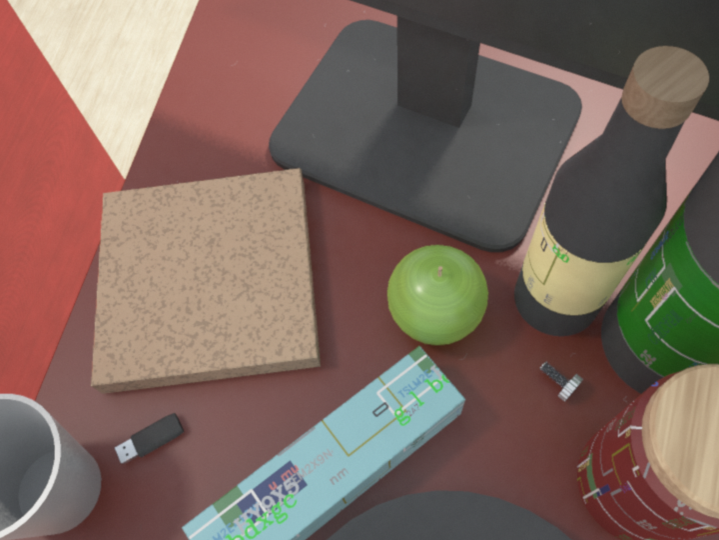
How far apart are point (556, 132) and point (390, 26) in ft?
0.58

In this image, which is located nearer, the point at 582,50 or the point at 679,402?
the point at 679,402

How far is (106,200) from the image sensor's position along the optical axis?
52.2 centimetres

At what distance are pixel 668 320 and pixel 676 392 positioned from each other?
0.07m

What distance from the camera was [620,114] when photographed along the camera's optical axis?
0.994ft

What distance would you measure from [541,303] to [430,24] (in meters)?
0.20

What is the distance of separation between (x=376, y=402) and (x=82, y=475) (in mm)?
183

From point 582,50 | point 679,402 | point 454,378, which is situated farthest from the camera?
point 454,378

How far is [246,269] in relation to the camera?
1.607 ft

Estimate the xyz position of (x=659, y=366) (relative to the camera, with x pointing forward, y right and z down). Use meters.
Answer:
(0.413, 0.181, 0.058)

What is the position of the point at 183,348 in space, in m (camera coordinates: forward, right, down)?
(0.466, -0.121, 0.054)

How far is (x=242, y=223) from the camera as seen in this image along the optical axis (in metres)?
0.51

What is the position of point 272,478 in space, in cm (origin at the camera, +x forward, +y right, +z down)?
(40.7, -5.2, 12.5)

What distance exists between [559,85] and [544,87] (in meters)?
0.01

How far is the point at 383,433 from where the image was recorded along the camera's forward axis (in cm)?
41.5

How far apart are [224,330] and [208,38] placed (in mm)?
296

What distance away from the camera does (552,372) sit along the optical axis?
1.489 ft

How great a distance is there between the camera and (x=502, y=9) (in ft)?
1.36

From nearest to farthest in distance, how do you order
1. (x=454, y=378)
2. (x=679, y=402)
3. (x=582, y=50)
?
(x=679, y=402) < (x=582, y=50) < (x=454, y=378)

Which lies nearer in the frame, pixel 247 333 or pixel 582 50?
pixel 582 50

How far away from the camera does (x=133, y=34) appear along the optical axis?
5.314ft

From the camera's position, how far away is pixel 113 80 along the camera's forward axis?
5.118 ft
